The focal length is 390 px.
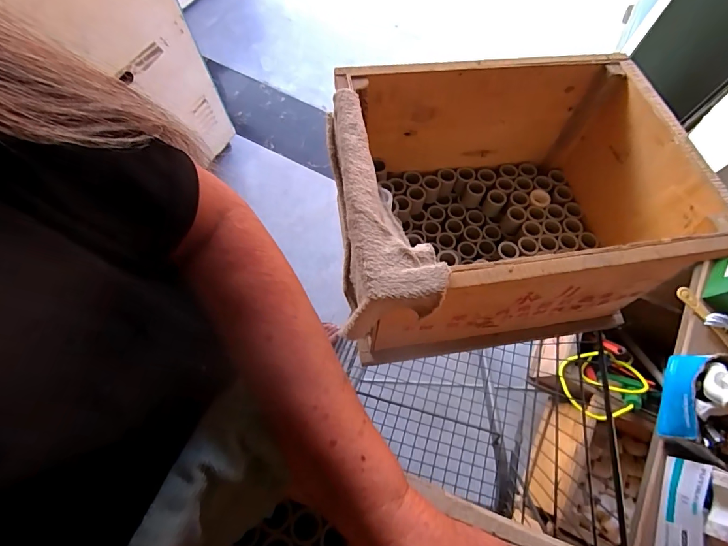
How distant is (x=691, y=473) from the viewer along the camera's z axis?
668mm

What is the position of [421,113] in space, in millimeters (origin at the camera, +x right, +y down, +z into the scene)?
(83, -228, 542)

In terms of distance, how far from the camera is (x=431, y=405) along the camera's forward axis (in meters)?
0.883

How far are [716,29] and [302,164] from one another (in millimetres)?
1472

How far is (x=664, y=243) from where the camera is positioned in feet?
1.227

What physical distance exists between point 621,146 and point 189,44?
47.51 inches

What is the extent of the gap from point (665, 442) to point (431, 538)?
78.1cm

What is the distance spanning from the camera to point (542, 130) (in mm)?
605

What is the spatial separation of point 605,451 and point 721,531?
1.510 ft

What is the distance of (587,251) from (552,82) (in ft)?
0.989

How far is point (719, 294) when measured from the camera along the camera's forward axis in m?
0.796

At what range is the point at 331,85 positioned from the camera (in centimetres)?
181.5

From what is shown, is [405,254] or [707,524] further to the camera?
[707,524]

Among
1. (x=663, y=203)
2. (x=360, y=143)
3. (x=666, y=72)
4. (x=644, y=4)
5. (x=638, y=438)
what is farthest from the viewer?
(x=644, y=4)

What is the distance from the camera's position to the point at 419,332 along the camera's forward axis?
19.41 inches

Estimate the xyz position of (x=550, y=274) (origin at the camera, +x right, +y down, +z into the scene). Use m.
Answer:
(0.175, 0.001, 0.354)

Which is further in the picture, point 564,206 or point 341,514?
point 564,206

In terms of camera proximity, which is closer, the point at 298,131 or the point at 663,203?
the point at 663,203

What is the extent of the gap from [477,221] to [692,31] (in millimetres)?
1092

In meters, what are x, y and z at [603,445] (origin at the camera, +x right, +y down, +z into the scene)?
(0.654, 0.468, 1.039)

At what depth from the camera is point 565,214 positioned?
616 mm

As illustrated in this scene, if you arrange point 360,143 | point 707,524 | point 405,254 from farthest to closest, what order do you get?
point 707,524, point 360,143, point 405,254

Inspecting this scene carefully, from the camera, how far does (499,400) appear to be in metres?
0.886
